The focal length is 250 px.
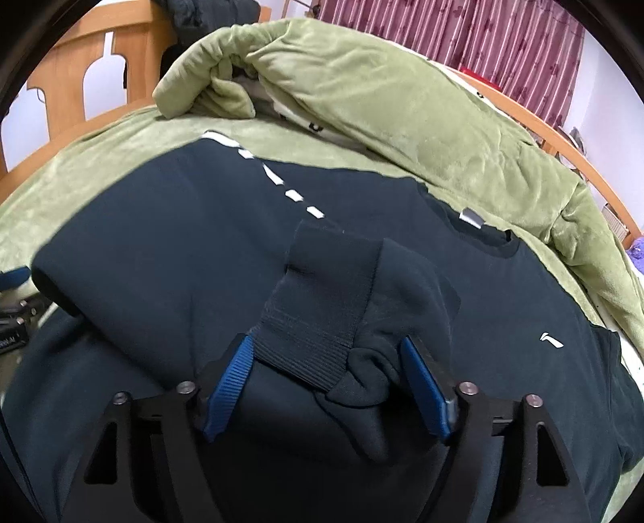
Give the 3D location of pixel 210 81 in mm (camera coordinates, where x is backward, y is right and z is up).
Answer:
(-372, -253, 419)

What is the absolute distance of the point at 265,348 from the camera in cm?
11.4

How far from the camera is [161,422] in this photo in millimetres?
56

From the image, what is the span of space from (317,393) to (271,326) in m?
0.040

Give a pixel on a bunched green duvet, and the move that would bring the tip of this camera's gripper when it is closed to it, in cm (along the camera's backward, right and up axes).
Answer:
[362, 100], offset (-21.2, 5.8, 32.9)

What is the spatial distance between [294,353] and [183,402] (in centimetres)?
5.9

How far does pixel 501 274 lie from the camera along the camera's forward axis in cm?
21.9

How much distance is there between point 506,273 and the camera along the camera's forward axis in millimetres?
223

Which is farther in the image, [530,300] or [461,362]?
[530,300]

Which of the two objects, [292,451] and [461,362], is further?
[461,362]

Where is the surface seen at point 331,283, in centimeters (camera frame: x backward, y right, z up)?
(-12.9, 0.3, -0.5)

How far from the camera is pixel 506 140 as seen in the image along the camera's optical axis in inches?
14.29

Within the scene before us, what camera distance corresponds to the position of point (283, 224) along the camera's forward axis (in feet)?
0.574

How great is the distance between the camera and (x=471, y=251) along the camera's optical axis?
0.760ft

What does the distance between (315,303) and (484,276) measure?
181 millimetres

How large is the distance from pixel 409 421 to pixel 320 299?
3.10 inches

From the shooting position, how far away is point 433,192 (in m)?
0.326

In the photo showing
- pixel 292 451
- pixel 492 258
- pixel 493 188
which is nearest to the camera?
pixel 292 451
